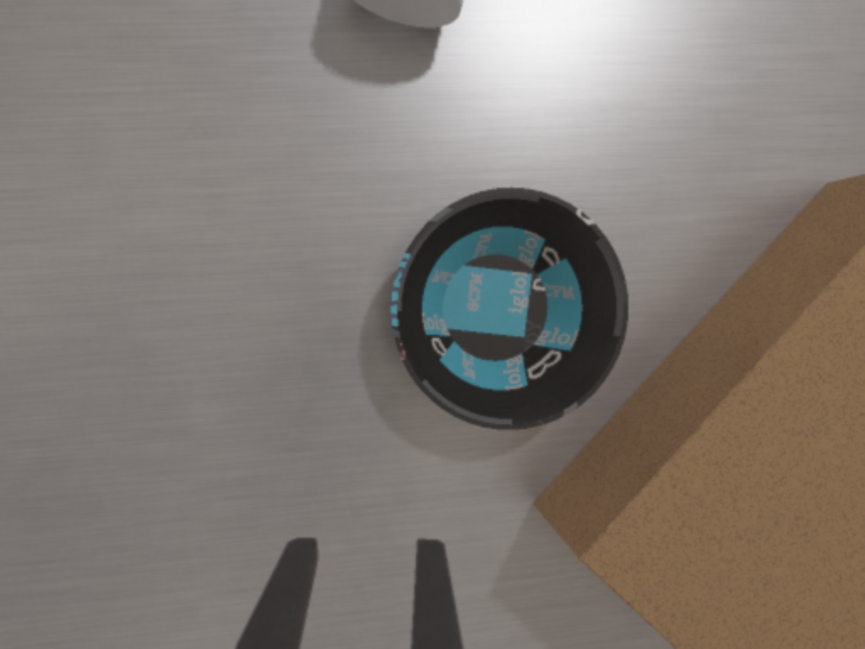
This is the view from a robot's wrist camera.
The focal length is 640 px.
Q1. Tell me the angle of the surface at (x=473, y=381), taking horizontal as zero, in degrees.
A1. approx. 54 degrees

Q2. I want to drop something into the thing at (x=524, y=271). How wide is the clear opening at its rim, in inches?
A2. approx. 4.4 inches

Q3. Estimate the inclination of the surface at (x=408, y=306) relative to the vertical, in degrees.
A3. approx. 36 degrees

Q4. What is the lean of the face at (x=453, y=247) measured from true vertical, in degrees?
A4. approx. 36 degrees

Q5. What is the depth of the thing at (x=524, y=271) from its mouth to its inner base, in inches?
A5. approx. 1.5 inches

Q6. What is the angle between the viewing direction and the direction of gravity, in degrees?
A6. approx. 7 degrees

